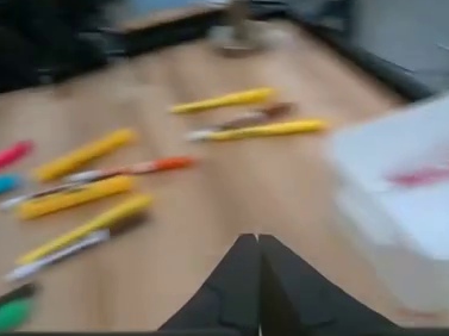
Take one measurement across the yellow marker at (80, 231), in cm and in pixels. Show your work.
True size ≈ 13.5 cm
Edge pixels: (17, 263), (149, 197)
Apparent size = √((149 - 17)² + (263 - 197)²) = 148 px
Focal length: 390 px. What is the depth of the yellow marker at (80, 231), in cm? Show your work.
Distance from the camera = focal length · true size / apparent size = 390 · 13.5 / 148 = 35.6 cm
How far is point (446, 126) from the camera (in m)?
0.348
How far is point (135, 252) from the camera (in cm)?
35.5
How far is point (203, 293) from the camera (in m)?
0.070
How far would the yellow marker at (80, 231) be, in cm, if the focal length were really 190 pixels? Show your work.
Distance from the camera = focal length · true size / apparent size = 190 · 13.5 / 148 = 17.3 cm
